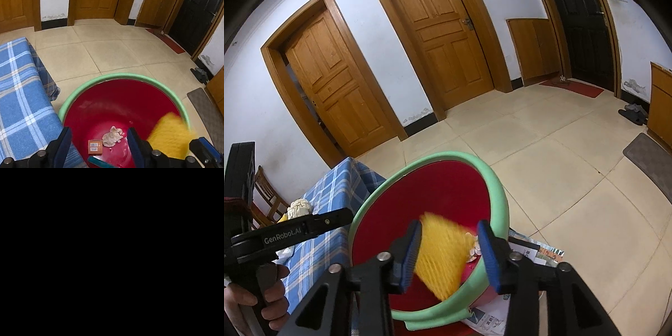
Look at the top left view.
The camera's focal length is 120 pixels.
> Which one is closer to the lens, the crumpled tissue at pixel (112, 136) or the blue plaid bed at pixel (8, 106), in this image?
Closer: the blue plaid bed
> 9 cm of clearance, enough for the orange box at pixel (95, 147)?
Yep
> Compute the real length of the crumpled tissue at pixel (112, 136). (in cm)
Approximately 7.9 cm.
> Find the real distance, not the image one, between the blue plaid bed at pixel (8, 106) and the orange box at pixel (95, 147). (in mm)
Close to 272 mm.
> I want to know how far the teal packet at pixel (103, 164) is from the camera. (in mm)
It's 321 mm away.
